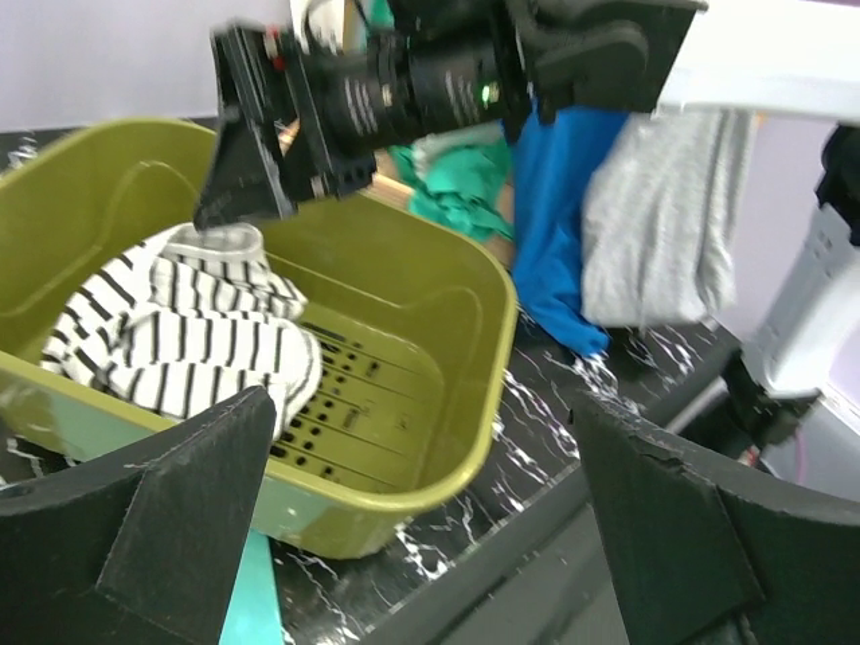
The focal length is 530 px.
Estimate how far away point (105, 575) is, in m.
0.07
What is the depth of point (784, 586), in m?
0.06
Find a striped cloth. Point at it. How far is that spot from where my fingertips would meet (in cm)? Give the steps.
Where the fingertips would meet: at (425, 395), depth ≈ 14.9 cm
Striped cloth: at (183, 323), depth ≈ 39.5 cm
Ahead = object depth - fingertip depth = 39.5 - 14.9 = 24.6 cm
Right of the fingertips ≈ -18.7 cm
Down from the fingertips ≈ -2.3 cm
Total distance = √(ahead² + right² + down²) = √(24.6² + (-18.7)² + (-2.3)²) = 31.0 cm
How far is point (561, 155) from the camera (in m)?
0.61
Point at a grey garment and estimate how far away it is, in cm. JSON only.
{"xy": [661, 202], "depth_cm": 66.1}
